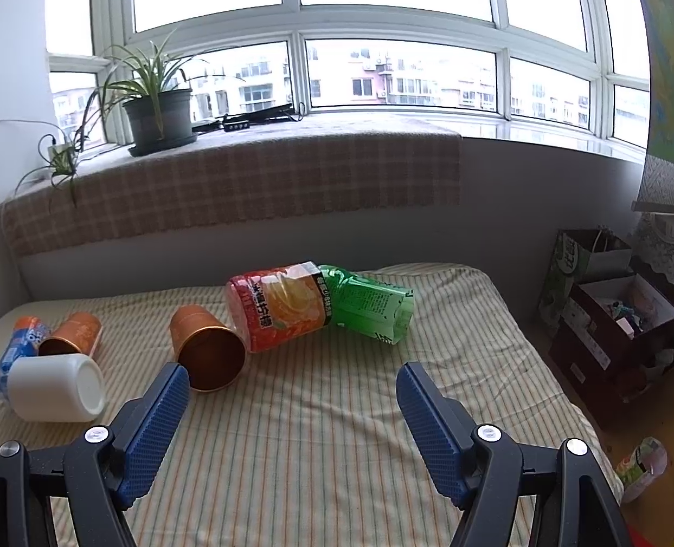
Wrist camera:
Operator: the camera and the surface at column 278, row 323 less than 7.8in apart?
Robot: No.
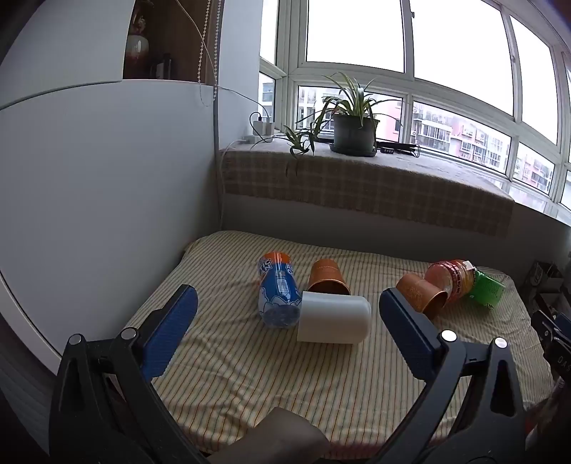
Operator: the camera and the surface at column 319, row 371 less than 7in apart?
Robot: No.
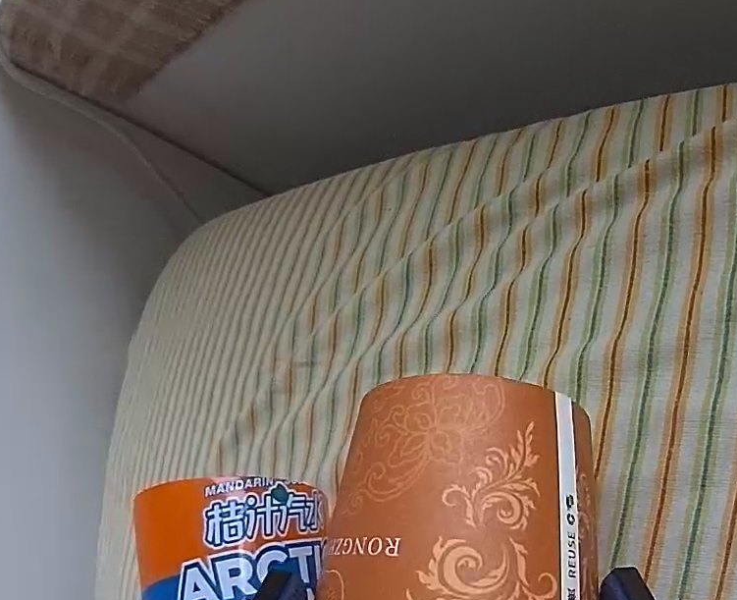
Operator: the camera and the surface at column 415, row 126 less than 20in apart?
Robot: Yes.
